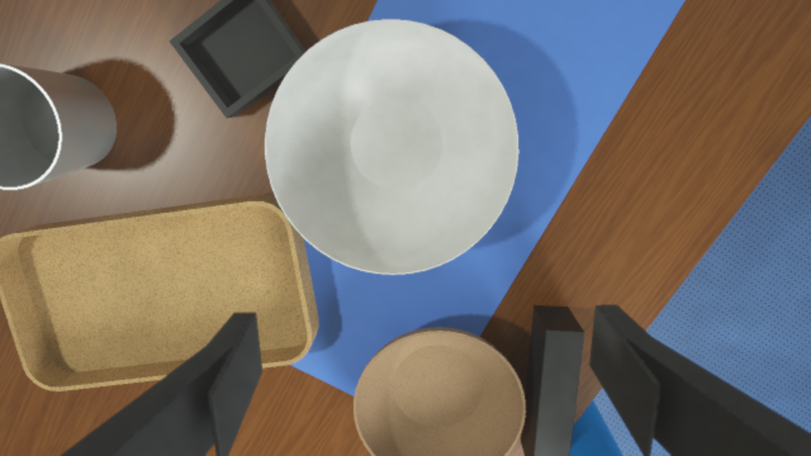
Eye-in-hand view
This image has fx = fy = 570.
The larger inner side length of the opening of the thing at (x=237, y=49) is 3.2 inches.
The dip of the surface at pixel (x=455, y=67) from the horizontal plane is 54 degrees.
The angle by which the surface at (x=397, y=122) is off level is 0 degrees.
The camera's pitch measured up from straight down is 14 degrees.
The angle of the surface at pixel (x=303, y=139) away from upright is 41 degrees.
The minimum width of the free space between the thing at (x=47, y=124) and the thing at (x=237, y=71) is 3.6 inches.
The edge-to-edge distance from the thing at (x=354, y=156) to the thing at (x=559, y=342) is 4.5 inches.
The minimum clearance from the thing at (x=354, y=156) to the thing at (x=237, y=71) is 1.0 inches.
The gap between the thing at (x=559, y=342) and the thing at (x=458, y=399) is 0.4 inches.
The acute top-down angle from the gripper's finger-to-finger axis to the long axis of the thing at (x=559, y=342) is 87 degrees.
